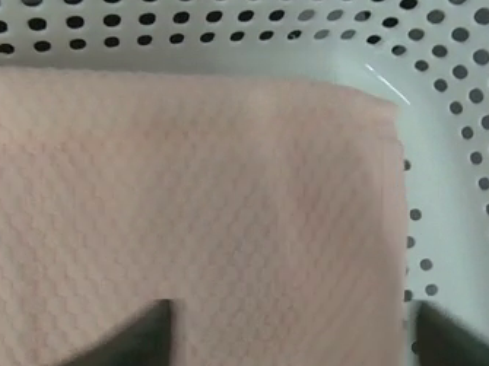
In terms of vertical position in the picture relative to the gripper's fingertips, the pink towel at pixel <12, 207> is further up.
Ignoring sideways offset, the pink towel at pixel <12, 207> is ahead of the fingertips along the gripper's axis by 1.5 in.
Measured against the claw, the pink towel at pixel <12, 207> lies left.
